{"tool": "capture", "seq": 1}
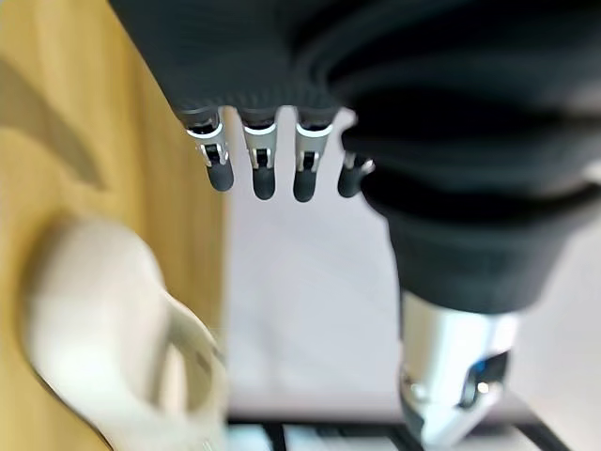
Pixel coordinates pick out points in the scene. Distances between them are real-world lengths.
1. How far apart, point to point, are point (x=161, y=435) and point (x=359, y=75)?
Approximately 25.6 cm.
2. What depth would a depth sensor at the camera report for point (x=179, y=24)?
Approximately 6.2 cm.
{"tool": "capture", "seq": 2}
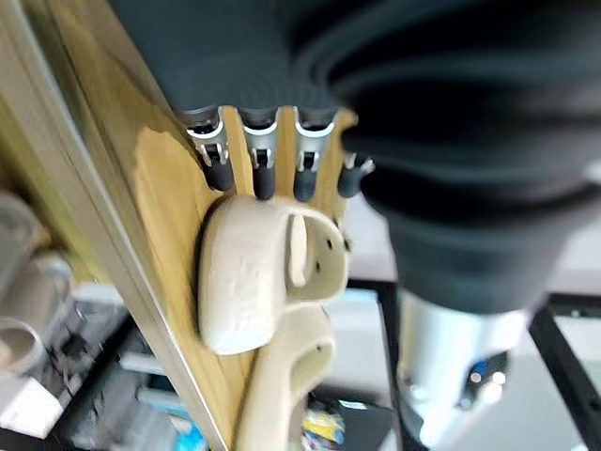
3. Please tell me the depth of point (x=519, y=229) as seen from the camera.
Approximately 5.3 cm.
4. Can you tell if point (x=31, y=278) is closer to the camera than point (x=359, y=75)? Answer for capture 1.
No.
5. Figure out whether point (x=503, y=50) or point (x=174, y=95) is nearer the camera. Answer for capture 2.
Point (x=503, y=50).
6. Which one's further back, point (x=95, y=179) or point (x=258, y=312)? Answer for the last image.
Point (x=258, y=312).
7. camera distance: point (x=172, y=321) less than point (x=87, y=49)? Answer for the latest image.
No.
